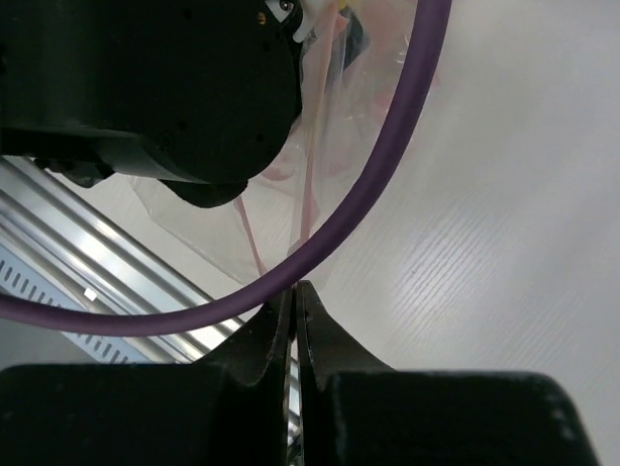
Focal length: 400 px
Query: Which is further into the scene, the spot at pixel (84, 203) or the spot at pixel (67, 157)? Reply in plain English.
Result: The spot at pixel (84, 203) is deeper.
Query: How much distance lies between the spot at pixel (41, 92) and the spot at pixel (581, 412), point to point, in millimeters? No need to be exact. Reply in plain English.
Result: About 422 millimetres, straight-line.
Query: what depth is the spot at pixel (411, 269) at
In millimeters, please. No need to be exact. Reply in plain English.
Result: It's roughly 339 millimetres from the lens.
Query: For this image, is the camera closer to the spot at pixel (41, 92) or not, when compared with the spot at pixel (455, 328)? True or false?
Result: True
